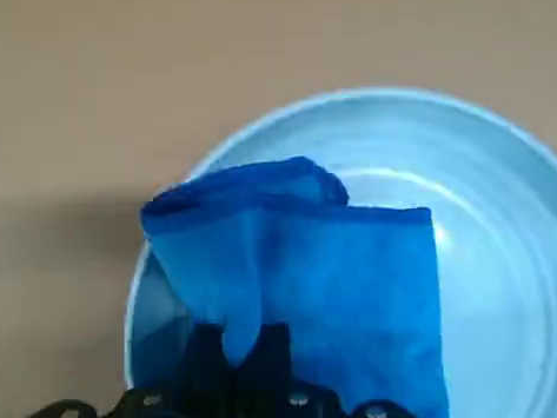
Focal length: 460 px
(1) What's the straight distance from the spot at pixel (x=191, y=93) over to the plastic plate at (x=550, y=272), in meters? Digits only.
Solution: 0.171
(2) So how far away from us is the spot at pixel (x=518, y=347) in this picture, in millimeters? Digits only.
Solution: 196
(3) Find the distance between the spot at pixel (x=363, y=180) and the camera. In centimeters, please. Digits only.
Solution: 19.5
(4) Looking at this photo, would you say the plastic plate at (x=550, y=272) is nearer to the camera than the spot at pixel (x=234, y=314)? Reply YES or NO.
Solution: NO.
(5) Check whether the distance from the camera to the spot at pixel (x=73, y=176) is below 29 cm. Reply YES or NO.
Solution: YES.
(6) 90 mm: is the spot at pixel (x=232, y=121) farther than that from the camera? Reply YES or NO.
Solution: YES.
